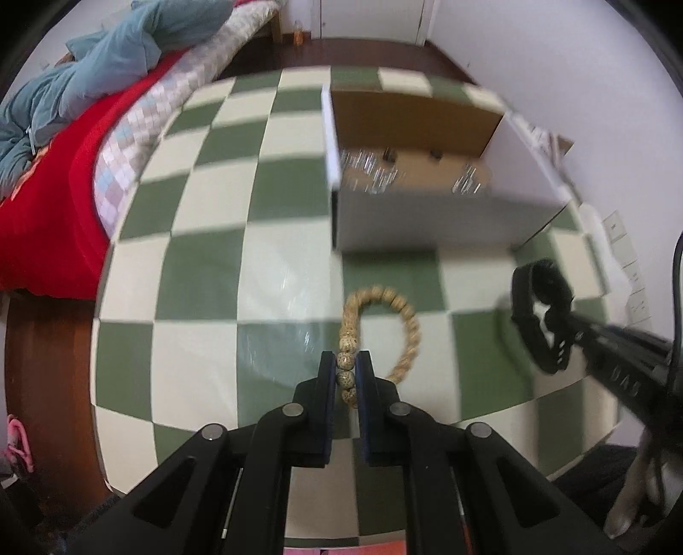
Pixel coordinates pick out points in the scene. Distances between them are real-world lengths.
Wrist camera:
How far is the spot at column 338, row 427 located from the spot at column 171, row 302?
About 15.5 cm.
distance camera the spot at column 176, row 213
About 20.3 cm.
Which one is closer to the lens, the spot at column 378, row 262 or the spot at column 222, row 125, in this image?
The spot at column 378, row 262.
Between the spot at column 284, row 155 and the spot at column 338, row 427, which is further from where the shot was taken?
The spot at column 284, row 155.
